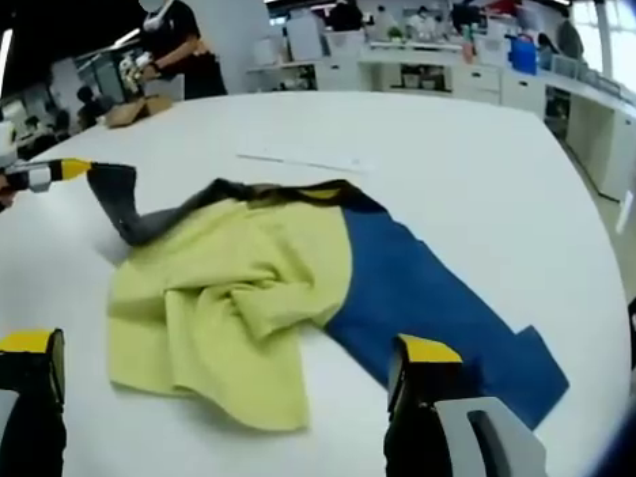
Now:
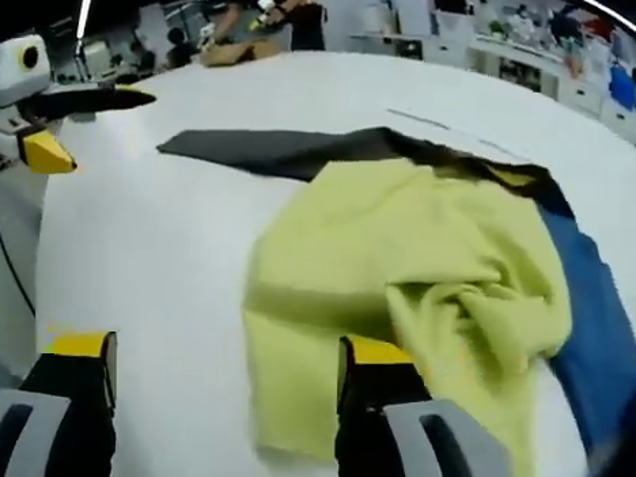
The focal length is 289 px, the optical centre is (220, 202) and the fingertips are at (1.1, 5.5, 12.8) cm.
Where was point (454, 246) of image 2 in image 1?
[238, 258]
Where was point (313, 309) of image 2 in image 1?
[139, 310]
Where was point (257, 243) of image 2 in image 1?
[113, 276]
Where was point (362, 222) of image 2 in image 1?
[181, 252]
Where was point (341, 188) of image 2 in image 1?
[180, 228]
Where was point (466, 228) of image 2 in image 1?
[257, 243]
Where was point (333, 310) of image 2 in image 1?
[150, 310]
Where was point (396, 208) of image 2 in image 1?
[209, 239]
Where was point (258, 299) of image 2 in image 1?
[113, 308]
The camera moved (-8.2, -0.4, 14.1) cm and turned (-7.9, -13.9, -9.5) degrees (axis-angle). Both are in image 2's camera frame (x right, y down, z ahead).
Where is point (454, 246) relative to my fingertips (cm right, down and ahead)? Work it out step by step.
Match in image 1: (238, 258)
Lens distortion: too large to triangulate
Depth by eye ≈ 14.2 cm
Right of the camera ≈ 15.3 cm
Down from the camera ≈ 2.9 cm
From the fingertips = (right, down, depth) − fingertips = (15.3, 2.9, 14.2) − (1.1, 5.5, 12.8) = (14.2, -2.6, 1.4) cm
Would closing now pinch that exact spot? no
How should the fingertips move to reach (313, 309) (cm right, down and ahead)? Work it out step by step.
Match in image 1: (139, 310)
Lens distortion: too large to triangulate
Depth by eye ≈ 16.0 cm
Right of the camera ≈ 5.6 cm
Down from the camera ≈ 6.5 cm
From the fingertips = (right, down, depth) − fingertips = (5.6, 6.5, 16.0) − (1.1, 5.5, 12.8) = (4.5, 1.0, 3.2) cm
Would closing now pinch that exact spot? no
